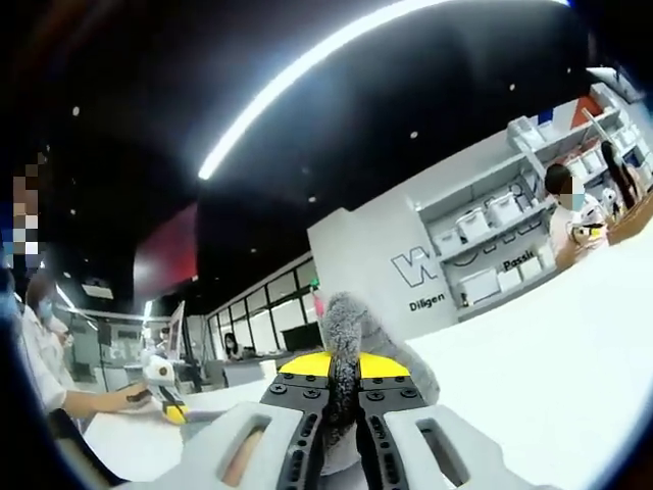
<question>Of the spot at (336, 373) and the spot at (366, 218), which one is farther from the camera?</question>
<answer>the spot at (366, 218)</answer>
<question>depth check: the spot at (491, 219) vs the spot at (431, 232), which is farther</question>
<answer>the spot at (431, 232)</answer>
<question>Of the spot at (343, 184) and the spot at (208, 315), which is a longer way from the camera?</question>
<answer>the spot at (208, 315)</answer>
<question>camera to the spot at (441, 131) distance pls</question>
<answer>2.22 metres</answer>
<question>Estimate how far the spot at (431, 232) lies from the spot at (366, 218) in the physical scene.</question>
<answer>0.98 metres</answer>
